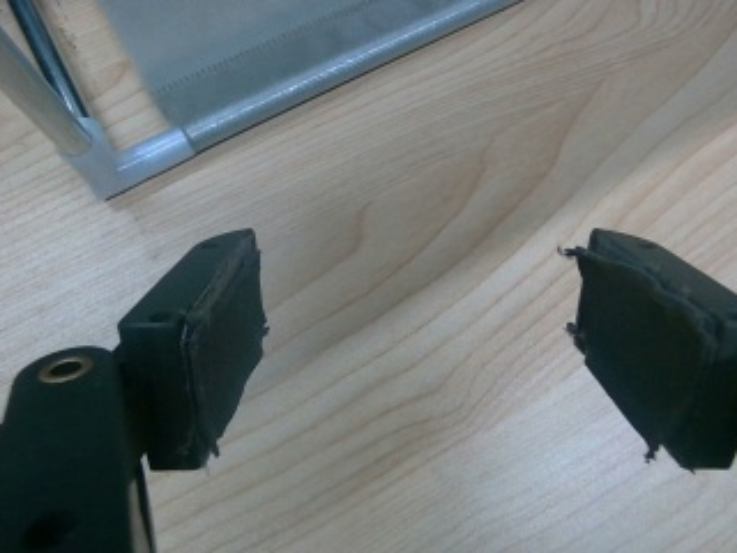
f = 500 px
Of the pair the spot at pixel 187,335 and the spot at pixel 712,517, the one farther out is the spot at pixel 712,517.
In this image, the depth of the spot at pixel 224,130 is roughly 176 mm.
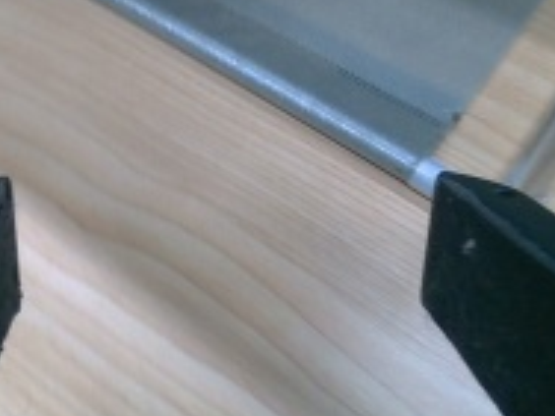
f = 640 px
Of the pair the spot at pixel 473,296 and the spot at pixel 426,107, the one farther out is the spot at pixel 426,107.
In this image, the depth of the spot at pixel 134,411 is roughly 182 mm.
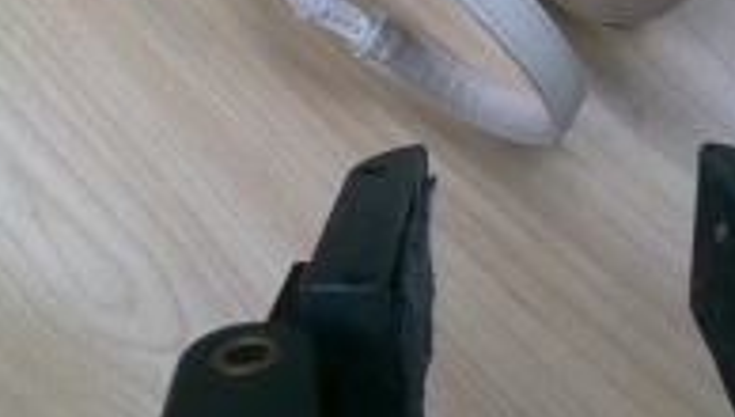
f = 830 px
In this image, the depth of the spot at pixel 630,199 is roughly 174 mm.
